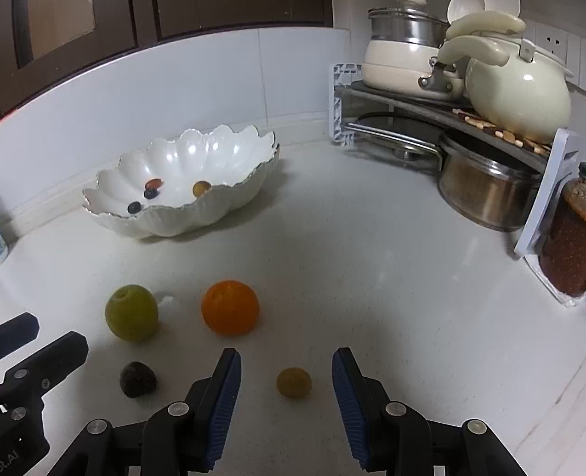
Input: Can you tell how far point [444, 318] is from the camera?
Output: Its depth is about 21 centimeters.
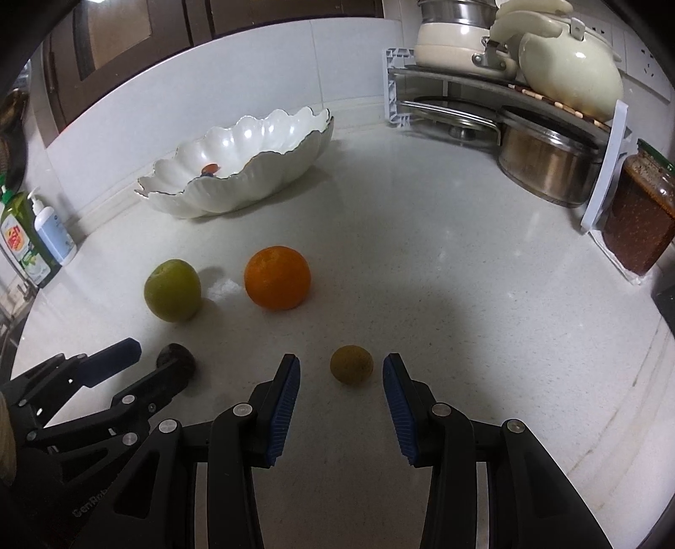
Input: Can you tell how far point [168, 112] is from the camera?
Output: Its depth is about 31 centimeters.
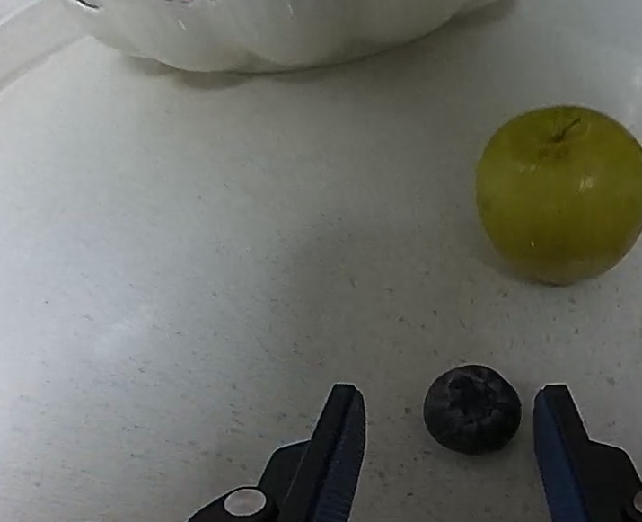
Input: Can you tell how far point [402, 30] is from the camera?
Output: Its depth is about 21 centimeters.
